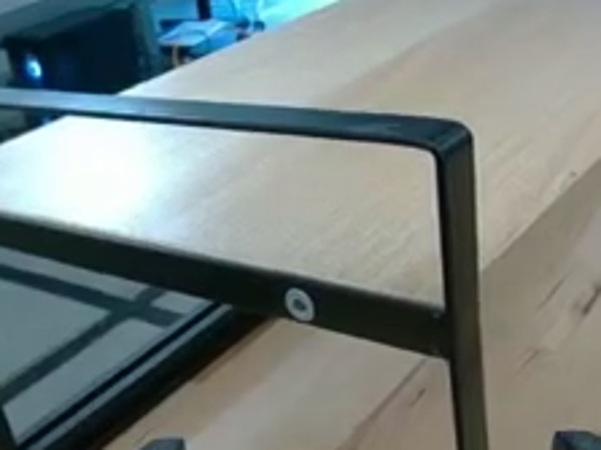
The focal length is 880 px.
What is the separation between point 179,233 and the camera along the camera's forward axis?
0.214m

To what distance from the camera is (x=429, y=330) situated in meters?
0.169

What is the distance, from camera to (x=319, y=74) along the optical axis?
32.7 centimetres

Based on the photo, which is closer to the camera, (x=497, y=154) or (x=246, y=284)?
(x=246, y=284)

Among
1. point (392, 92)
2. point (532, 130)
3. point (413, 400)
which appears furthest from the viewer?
point (413, 400)

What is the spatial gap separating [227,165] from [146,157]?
1.24 inches

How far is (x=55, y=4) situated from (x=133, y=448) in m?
3.528

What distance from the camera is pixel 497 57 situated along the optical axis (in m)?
0.310

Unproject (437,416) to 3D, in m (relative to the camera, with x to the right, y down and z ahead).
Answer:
(0.059, 0.082, 0.369)

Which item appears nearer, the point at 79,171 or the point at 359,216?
the point at 359,216

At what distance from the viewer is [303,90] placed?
1.014ft

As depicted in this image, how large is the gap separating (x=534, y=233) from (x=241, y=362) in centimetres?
26.2

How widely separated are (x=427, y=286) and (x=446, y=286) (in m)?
0.011

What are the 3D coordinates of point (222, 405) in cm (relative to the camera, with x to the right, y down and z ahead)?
(-3.7, 8.5, 40.2)

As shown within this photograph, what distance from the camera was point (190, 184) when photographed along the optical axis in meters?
0.241

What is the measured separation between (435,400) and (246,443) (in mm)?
85

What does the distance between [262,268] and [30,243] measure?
79 millimetres

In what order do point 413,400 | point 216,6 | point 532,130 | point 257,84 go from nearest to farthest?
point 532,130, point 257,84, point 413,400, point 216,6

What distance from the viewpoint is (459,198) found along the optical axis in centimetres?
15.6

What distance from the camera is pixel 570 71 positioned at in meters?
0.285

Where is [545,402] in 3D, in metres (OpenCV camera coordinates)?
(0.104, 0.076, 0.368)

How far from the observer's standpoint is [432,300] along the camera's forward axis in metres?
0.169

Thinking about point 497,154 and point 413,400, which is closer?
point 497,154
